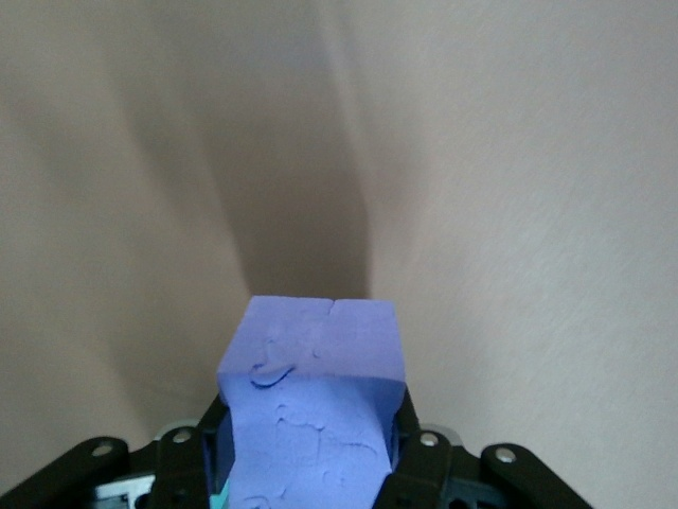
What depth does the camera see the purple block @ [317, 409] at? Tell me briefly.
13.0 cm.
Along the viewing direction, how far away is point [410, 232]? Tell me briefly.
Depth: 20.9 cm.
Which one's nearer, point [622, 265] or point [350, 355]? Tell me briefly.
point [350, 355]
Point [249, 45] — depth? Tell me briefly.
Its depth is about 19.4 cm.
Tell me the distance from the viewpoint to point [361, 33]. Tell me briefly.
The depth is 18.3 cm.
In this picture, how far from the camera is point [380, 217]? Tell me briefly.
About 21.0 cm.
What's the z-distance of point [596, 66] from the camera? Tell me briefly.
Its depth is about 17.0 cm.
